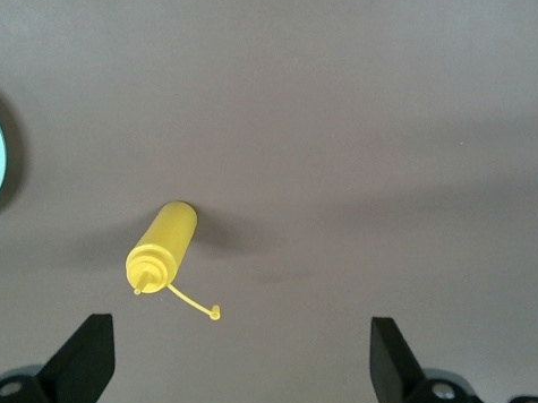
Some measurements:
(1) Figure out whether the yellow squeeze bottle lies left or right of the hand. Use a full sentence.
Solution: Relative to the gripper, the yellow squeeze bottle is on the left.
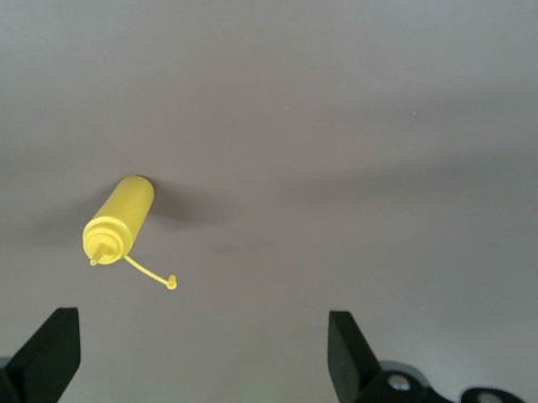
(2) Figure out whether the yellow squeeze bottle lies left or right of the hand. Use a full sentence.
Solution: Relative to the gripper, the yellow squeeze bottle is on the left.
